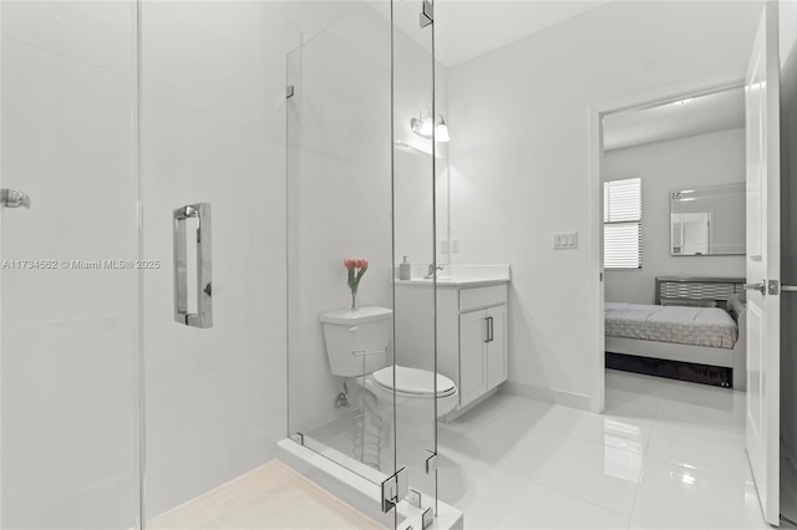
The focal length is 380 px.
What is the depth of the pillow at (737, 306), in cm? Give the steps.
Opposite edges: (736, 293), (736, 318)
True size ≈ 22.2 cm
Apparent size = 318 − 293 = 25 px
Distance = focal length × true size ÷ apparent size = 380 × 22.2 ÷ 25 = 337.4 cm
